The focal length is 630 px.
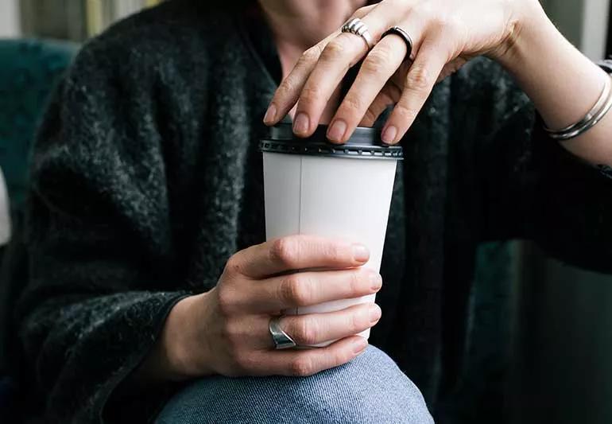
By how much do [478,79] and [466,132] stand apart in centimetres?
7

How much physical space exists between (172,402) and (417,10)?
0.43 metres

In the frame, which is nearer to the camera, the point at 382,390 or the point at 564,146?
the point at 382,390

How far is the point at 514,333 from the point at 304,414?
34.4 inches

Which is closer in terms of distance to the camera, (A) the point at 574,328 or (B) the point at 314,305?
(B) the point at 314,305

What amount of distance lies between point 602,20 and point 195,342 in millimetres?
810

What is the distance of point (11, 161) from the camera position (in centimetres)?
113

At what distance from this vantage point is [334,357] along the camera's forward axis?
0.51 metres

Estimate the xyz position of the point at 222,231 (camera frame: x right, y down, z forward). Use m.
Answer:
(-0.10, 0.02, 0.79)

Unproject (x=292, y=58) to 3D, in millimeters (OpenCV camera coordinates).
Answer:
(-18, -208, 851)

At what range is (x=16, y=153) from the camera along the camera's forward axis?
44.9 inches

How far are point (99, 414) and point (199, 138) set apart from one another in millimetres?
358

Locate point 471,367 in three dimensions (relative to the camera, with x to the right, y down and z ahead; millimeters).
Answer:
(310, 290, 1174)

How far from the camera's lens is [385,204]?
49 centimetres

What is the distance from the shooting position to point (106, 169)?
0.77 metres

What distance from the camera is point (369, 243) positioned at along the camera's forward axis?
498 mm

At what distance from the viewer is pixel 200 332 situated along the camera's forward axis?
22.8 inches

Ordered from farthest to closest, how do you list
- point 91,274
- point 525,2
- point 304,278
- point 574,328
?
1. point 574,328
2. point 91,274
3. point 525,2
4. point 304,278

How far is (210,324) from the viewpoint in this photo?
0.56 meters

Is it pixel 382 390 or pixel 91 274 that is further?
pixel 91 274

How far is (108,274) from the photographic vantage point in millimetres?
773

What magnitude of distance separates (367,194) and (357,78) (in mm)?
90

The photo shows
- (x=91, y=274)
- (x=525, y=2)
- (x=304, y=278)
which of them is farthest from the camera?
(x=91, y=274)
